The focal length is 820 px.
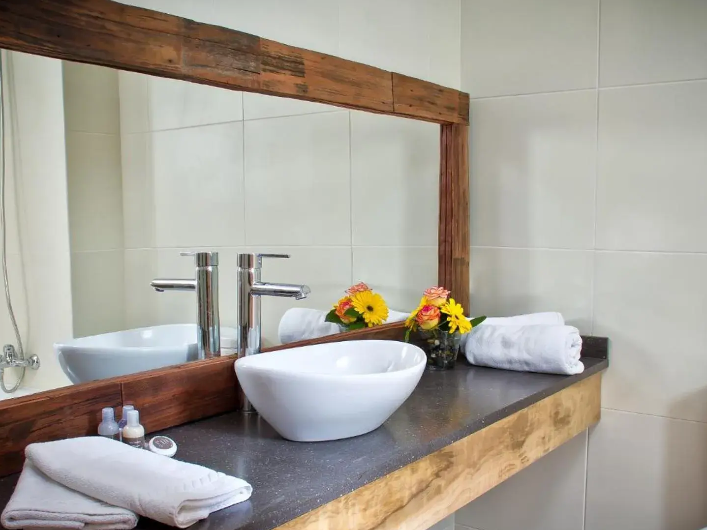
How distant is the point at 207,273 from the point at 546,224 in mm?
1261

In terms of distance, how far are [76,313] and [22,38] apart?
1.59 feet

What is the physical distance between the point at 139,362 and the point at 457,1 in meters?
1.73

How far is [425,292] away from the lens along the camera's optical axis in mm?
2494

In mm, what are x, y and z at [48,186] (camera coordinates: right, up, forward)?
(-533, 136, 1470)

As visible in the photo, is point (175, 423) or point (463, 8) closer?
point (175, 423)

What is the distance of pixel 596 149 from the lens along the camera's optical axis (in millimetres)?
2515

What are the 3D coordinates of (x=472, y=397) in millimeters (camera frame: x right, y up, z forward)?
(291, -324, 1996)

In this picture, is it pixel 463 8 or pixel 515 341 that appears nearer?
pixel 515 341

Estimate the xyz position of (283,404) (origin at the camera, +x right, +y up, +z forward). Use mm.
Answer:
(-130, -259, 1524)

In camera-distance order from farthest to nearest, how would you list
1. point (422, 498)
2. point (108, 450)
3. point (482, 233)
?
1. point (482, 233)
2. point (422, 498)
3. point (108, 450)

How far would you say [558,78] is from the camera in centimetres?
258

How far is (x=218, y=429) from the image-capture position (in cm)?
169

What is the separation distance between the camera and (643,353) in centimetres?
246

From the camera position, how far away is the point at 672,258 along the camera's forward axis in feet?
7.83

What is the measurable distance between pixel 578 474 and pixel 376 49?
1.47m

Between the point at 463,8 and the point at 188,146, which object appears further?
the point at 463,8

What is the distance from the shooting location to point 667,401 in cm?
243

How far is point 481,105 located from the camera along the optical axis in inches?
108

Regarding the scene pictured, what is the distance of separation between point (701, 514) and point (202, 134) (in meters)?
1.78

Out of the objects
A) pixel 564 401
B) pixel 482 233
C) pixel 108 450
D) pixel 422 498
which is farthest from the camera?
pixel 482 233

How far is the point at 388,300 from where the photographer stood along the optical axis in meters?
2.42

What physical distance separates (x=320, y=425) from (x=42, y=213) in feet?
2.05
